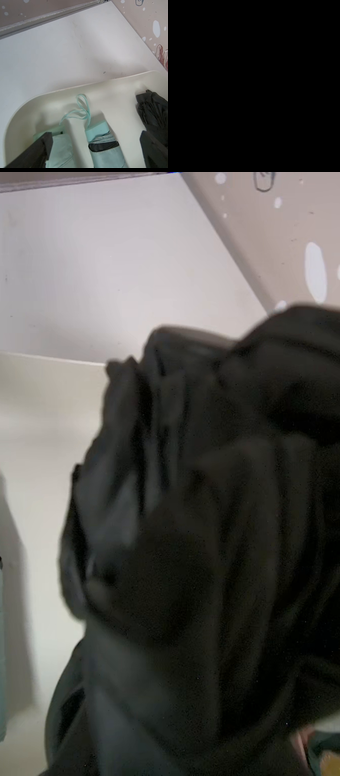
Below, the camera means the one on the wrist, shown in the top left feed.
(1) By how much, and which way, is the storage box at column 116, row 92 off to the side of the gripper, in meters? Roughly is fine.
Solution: 0.06 meters to the right
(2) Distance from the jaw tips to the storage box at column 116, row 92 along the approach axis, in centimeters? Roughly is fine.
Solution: approx. 17 centimeters
